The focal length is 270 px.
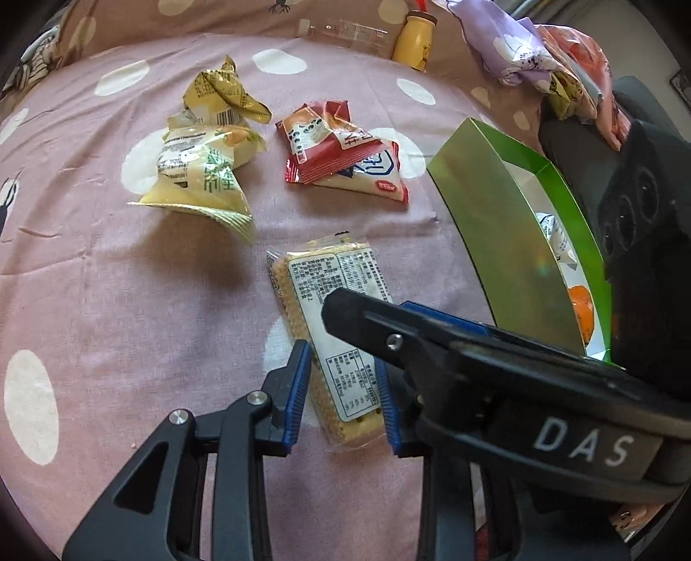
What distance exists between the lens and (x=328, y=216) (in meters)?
0.171

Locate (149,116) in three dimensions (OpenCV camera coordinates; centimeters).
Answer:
(-16.8, -14.1, 14.4)

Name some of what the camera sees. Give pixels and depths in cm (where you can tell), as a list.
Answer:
- yellow bottle [415, 43]
- green box [497, 207]: 17.5 cm
- pink spotted bedspread [108, 281]
- cracker pack [335, 345]

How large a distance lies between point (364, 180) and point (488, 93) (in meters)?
0.627

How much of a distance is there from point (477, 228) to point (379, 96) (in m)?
0.209

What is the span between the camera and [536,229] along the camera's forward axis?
5.76 inches

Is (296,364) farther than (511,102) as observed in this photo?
No

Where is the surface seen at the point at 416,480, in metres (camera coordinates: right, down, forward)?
(0.042, 0.119, 0.122)

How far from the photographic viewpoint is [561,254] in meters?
0.220

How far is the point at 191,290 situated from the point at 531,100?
927mm

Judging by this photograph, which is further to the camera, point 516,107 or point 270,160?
point 516,107

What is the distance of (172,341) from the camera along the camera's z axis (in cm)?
11.1

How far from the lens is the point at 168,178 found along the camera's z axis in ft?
0.353

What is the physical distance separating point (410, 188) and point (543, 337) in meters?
0.161

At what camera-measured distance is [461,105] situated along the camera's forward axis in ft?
1.202

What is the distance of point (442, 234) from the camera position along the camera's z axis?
0.673ft

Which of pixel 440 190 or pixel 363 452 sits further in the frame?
pixel 440 190

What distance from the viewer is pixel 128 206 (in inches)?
4.82
